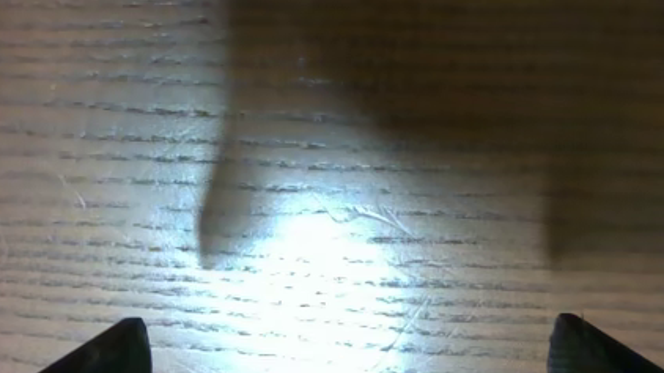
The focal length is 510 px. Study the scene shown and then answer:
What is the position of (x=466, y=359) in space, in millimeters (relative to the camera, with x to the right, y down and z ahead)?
(32, 41, 120)

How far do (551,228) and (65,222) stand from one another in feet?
0.346

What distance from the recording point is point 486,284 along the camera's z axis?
112 mm

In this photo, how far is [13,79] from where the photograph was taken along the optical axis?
0.337ft

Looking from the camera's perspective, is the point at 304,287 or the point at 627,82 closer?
the point at 627,82

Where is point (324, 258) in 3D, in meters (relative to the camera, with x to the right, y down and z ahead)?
(-0.001, 0.016, 0.113)

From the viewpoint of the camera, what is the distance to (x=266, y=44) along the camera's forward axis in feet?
0.316

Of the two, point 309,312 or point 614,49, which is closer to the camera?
point 614,49

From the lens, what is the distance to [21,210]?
0.114 meters

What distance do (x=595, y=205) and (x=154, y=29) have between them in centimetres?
9.4

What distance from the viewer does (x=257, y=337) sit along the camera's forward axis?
0.123m

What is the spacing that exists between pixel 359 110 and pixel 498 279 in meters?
0.048

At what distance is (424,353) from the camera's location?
0.395 ft

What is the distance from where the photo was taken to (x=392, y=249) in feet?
0.363

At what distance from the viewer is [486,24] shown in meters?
0.092

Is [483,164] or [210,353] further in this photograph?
[210,353]

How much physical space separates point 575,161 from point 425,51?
3.7 cm

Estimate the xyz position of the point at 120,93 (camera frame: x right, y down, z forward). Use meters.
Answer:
(-0.042, -0.019, 0.102)

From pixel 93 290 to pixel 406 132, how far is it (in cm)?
8.1

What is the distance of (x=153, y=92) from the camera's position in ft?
0.332
